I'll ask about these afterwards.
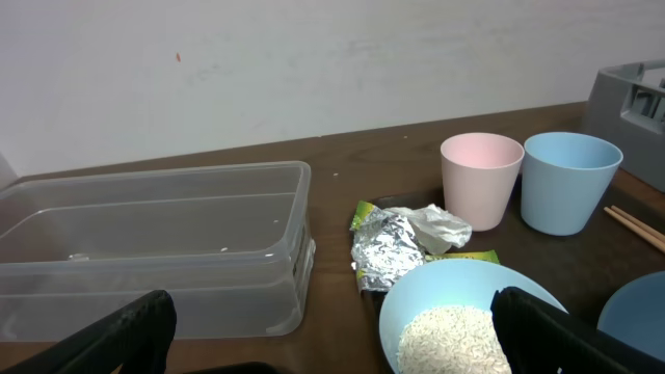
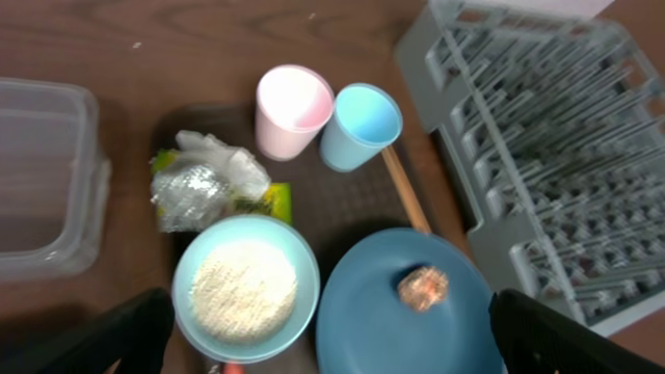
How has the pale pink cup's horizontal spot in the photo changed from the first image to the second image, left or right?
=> left
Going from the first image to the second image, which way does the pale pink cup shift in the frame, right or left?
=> left
